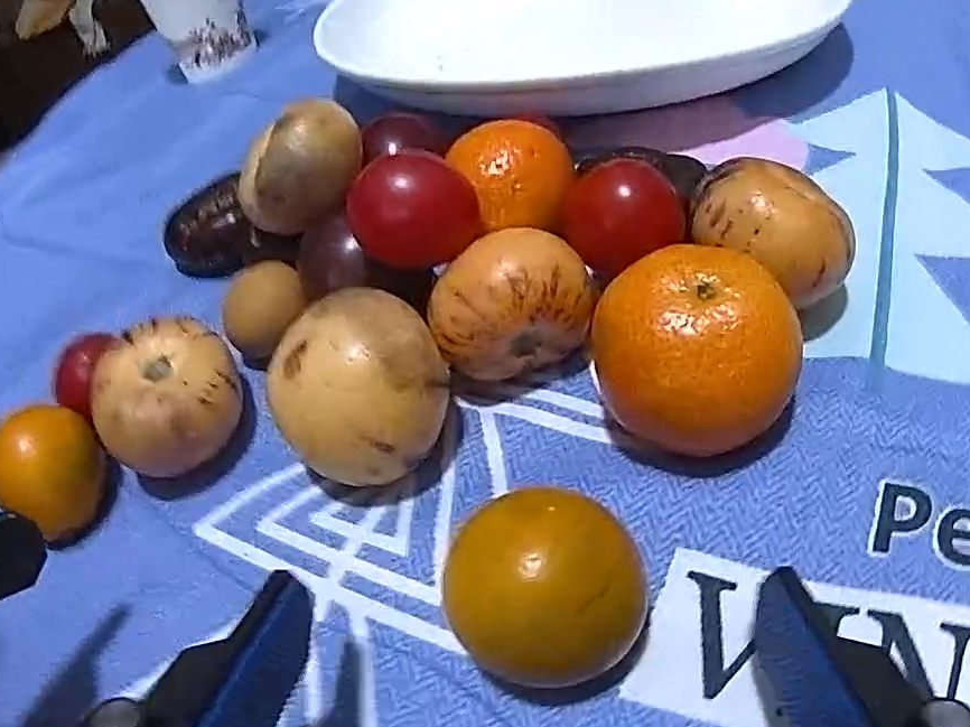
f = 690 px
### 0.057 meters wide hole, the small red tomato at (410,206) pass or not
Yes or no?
Yes

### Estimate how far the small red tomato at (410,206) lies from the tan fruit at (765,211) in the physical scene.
~0.084 meters

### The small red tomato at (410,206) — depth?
~0.155 meters

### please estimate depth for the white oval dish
~0.314 meters

